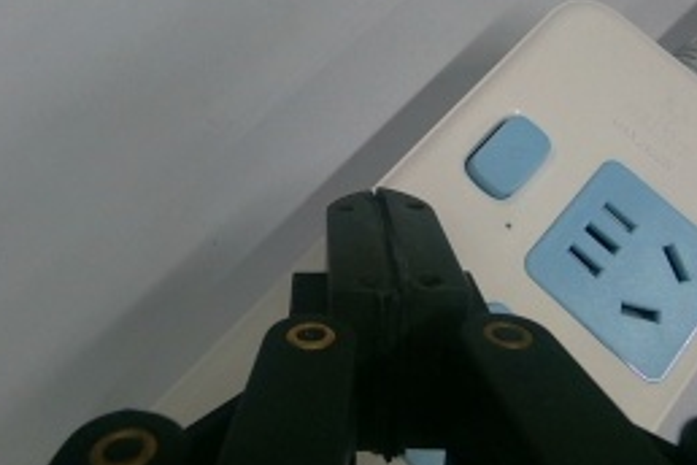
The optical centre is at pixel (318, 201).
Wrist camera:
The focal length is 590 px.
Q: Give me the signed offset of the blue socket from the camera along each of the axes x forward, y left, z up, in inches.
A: [4.6, -2.5, -0.5]
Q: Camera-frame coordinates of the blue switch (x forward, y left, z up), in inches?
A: [4.8, -1.6, 0.4]
